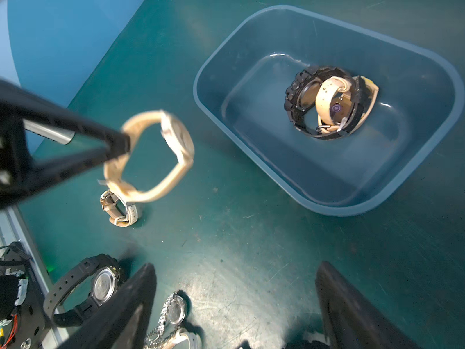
Which way the black watch @ (301, 92) moves to reach the beige watch @ (131, 128), left or right in the image: left.
the beige watch @ (131, 128) is the destination; in depth from the camera, the black watch @ (301, 92) goes closer
